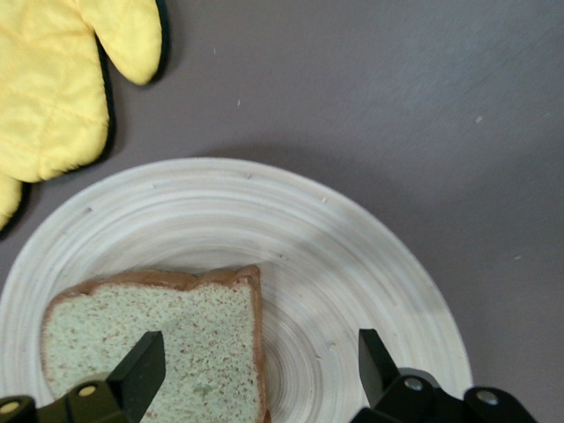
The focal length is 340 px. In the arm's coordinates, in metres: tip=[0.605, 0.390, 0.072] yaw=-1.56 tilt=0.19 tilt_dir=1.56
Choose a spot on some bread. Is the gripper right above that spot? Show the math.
Bread: at (206, 315)
Spot straight below the gripper: (278, 304)
Error right in the image ≈ -0.039 m
Error up in the image ≈ -0.002 m
Image right, in the arm's axes = (cos(yaw), sin(yaw)) = (cos(-1.56), sin(-1.56)) = (0.011, -1.000)
Image up, in the arm's axes = (-sin(yaw), cos(yaw)) = (1.000, 0.011)
Move = error right · image right + error up · image up = -0.039 · (0.011, -1.000) + (-0.002) · (1.000, 0.011) = (-0.002, 0.039) m
New position = tip + move = (0.605, 0.390) + (-0.002, 0.039) = (0.603, 0.429) m
Distance to move = √((-0.002)² + 0.039²) = 0.039 m
Lined up (within 0.02 m)? 0.039 ≥ 0.02, so no
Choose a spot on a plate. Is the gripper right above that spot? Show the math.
Plate: at (339, 277)
Spot straight below the gripper: (278, 304)
Error right in the image ≈ 0.036 m
Error up in the image ≈ 0.021 m
Image right, in the arm's axes = (cos(yaw), sin(yaw)) = (cos(-1.56), sin(-1.56)) = (0.011, -1.000)
Image up, in the arm's axes = (-sin(yaw), cos(yaw)) = (1.000, 0.011)
Move = error right · image right + error up · image up = 0.036 · (0.011, -1.000) + 0.021 · (1.000, 0.011) = (0.021, -0.036) m
New position = tip + move = (0.605, 0.390) + (0.021, -0.036) = (0.626, 0.354) m
Distance to move = √(0.021² + (-0.036)²) = 0.042 m
Lined up (within 0.02 m)? 0.042 ≥ 0.02, so no
